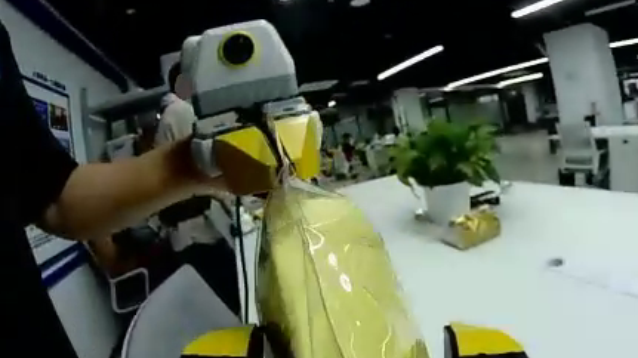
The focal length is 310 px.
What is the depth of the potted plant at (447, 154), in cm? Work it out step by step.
Physical size ≈ 24.5 cm
Endpoints: (431, 123), (468, 196)
Apparent size = √((468 − 431)² + (196 − 123)²) = 82 px
Depth = focal length × physical size / apparent size = 310 × 24.5 / 82 = 92.6 cm
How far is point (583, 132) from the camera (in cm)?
255.3
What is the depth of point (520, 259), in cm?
60.0
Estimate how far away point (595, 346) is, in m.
0.287
